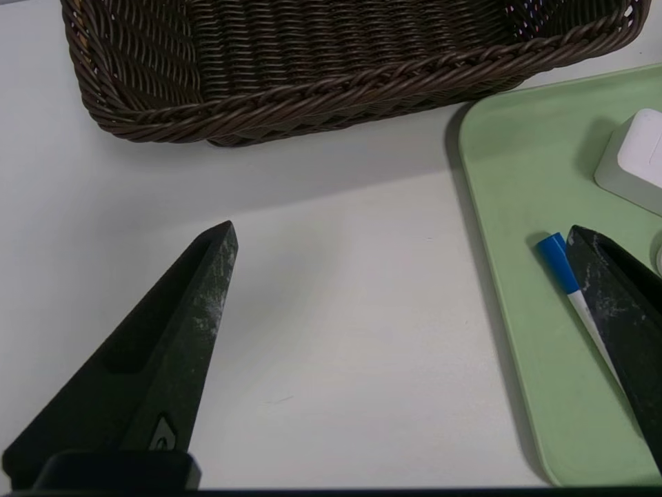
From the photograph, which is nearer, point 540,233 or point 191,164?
point 540,233

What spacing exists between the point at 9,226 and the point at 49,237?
1.24 inches

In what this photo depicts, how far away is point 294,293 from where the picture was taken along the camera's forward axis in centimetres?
30.2

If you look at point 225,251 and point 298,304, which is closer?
point 225,251

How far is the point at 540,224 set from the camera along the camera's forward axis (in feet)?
0.956

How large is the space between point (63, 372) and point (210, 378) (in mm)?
100

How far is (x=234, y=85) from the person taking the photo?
1.071ft

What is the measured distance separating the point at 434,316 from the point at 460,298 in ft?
0.071

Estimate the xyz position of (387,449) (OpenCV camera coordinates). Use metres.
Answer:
(0.035, 0.125, 0.273)

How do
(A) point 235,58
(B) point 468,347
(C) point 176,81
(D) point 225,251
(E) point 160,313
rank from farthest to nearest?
(A) point 235,58
(C) point 176,81
(B) point 468,347
(D) point 225,251
(E) point 160,313

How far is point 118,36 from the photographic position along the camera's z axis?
0.259 meters

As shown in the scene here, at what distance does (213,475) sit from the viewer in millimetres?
282

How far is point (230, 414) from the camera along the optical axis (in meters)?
0.289

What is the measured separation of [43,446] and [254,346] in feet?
0.771

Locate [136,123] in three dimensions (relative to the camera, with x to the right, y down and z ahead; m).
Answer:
(-0.096, -0.062, 0.228)

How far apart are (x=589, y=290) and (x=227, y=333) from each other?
23.9 centimetres

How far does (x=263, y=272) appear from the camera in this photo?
12.11 inches

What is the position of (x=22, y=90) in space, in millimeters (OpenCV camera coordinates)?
(-237, -122, 361)

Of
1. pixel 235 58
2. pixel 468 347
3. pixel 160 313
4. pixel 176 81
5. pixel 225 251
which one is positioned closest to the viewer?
pixel 160 313

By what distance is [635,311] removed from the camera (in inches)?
3.41

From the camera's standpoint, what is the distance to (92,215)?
33.1cm

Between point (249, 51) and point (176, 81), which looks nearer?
point (176, 81)

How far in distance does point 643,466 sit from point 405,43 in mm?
320
